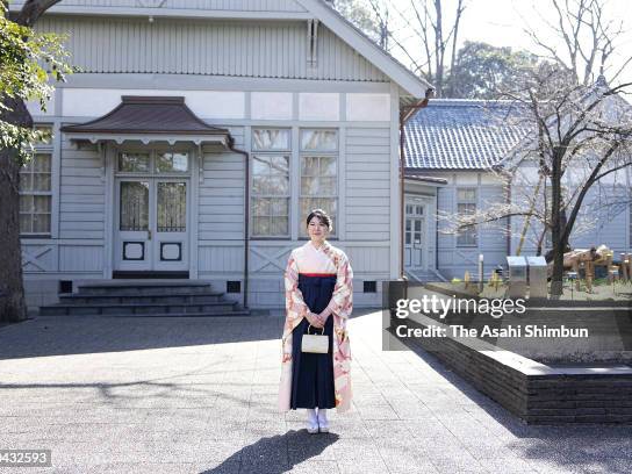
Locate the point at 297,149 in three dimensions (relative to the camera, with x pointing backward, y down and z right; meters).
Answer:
(-15.37, -2.02, -0.42)

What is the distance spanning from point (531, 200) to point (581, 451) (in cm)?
1235

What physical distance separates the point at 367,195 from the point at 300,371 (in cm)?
1016

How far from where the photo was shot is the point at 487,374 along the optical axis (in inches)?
265

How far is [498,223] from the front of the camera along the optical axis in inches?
890

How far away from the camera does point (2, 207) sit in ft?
40.2

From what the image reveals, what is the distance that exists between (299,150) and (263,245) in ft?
7.72

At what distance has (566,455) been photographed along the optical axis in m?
4.88

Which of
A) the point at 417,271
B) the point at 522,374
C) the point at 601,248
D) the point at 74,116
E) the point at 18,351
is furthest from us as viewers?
the point at 417,271

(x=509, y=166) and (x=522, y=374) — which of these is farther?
(x=509, y=166)

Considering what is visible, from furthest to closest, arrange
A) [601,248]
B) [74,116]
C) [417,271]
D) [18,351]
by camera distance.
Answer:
[417,271] → [601,248] → [74,116] → [18,351]

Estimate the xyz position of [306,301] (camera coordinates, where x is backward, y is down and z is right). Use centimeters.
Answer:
(-549, 53, -8)

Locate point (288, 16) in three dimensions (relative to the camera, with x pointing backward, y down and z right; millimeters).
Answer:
(-14924, -4935, -612)

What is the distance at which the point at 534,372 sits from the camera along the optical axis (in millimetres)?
5697

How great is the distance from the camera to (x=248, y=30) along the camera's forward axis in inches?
605

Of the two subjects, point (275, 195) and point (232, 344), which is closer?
point (232, 344)

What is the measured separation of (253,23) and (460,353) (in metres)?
10.3

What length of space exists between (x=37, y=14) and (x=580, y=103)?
10.6 meters

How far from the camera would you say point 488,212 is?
16844 millimetres

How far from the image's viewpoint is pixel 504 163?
21.6m

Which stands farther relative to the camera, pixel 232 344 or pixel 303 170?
pixel 303 170

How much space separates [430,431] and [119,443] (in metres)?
2.50

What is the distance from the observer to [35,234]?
15.2m
